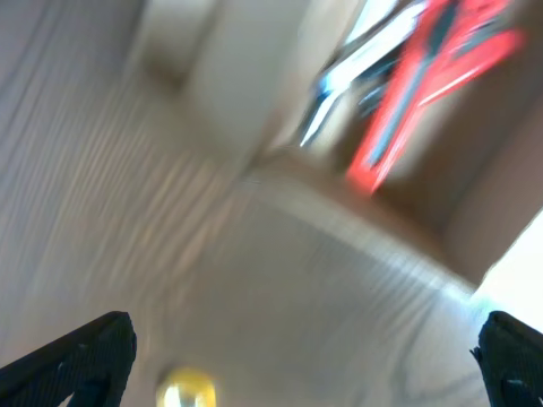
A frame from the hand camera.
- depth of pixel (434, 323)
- About 29.2 cm
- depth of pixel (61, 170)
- About 34.7 cm
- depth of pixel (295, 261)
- About 31.0 cm
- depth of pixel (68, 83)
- About 32.3 cm
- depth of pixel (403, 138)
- About 25.4 cm
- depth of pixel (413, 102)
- About 23.3 cm
